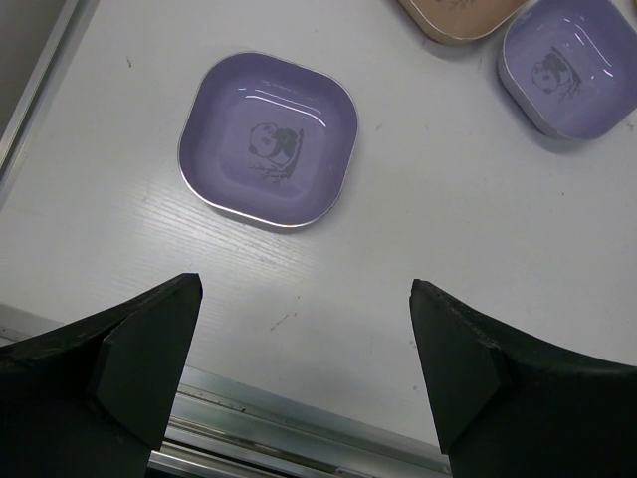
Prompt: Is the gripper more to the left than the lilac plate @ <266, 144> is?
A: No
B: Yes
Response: A: No

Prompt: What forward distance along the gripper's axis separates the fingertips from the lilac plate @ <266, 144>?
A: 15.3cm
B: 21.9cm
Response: B: 21.9cm

